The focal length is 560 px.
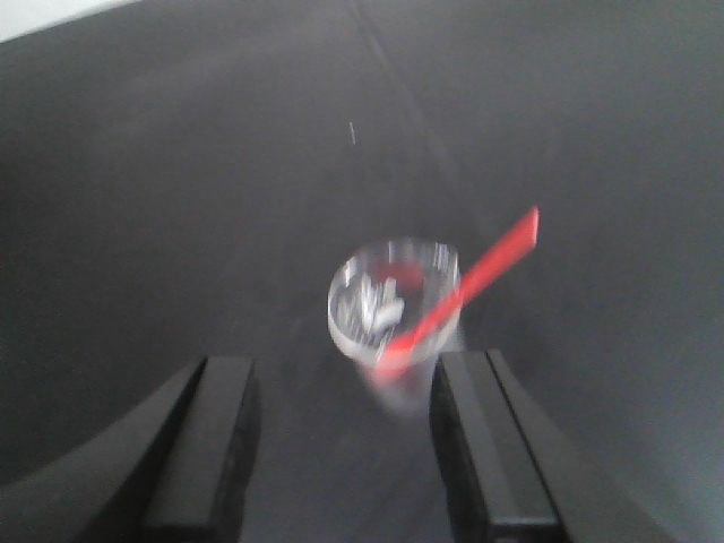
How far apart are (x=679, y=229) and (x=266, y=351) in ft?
0.789

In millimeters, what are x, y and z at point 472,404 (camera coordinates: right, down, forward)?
(21, 27, 95)

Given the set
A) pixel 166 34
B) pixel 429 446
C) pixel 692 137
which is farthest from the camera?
pixel 166 34

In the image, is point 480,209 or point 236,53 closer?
point 480,209

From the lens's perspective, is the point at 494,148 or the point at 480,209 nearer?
the point at 480,209

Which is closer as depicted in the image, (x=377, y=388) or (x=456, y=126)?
(x=377, y=388)

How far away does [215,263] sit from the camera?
0.371 m

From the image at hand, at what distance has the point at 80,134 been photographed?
49.9 centimetres

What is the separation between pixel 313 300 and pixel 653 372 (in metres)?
0.181

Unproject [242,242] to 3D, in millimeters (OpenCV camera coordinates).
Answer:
(-72, -1, 377)

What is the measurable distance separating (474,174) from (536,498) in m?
0.311

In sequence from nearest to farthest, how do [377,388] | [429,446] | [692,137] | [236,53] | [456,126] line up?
1. [429,446]
2. [377,388]
3. [692,137]
4. [456,126]
5. [236,53]

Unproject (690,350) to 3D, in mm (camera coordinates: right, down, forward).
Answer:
(164, 51, 270)

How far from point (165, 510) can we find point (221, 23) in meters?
0.563

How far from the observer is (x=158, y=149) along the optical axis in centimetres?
46.0

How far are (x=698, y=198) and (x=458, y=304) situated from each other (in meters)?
0.177

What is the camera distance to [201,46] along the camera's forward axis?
54.4cm

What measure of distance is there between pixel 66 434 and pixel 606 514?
0.323m

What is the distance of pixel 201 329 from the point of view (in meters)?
0.340

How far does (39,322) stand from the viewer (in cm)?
37.3

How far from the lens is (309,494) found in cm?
26.6

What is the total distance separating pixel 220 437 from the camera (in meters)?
0.087

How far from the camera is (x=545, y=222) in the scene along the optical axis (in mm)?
333
